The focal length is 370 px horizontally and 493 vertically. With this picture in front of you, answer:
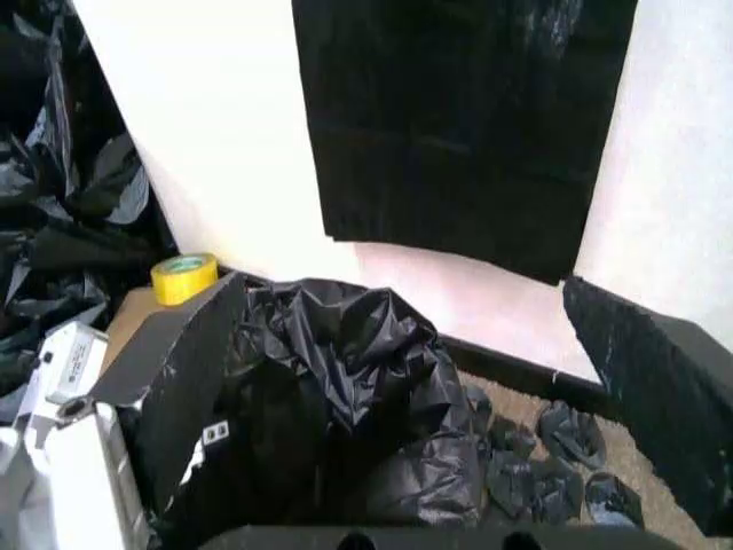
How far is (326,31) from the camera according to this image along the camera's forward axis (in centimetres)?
38.4

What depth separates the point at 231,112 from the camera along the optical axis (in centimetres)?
55.3

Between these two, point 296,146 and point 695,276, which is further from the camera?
point 296,146

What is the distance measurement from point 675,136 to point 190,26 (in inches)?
22.54

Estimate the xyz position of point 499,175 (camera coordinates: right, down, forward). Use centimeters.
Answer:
(14.7, -8.0, 38.8)

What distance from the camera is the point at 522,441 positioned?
0.550 metres

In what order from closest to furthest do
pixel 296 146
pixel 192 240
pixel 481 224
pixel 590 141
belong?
1. pixel 590 141
2. pixel 481 224
3. pixel 296 146
4. pixel 192 240

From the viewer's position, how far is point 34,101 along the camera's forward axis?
0.710 meters

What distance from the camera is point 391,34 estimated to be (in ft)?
1.193

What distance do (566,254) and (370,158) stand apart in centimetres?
23.2

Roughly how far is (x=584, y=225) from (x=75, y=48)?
3.043 feet

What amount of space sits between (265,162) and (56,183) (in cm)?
38.2

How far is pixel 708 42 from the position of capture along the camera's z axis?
0.969 ft

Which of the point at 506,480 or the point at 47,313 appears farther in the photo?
the point at 47,313

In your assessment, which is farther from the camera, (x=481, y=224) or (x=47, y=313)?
(x=47, y=313)

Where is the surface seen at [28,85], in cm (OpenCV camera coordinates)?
(-64.2, -28.0, 71.5)

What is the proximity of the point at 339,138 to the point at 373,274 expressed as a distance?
217mm

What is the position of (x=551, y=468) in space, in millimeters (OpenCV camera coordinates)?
(269, 200, 517)

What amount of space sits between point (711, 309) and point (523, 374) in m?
0.234

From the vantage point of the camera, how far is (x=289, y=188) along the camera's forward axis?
0.584 metres

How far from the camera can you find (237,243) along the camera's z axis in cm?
71.7

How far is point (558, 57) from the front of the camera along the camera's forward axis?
0.314 m

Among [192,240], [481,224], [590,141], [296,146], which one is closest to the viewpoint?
[590,141]
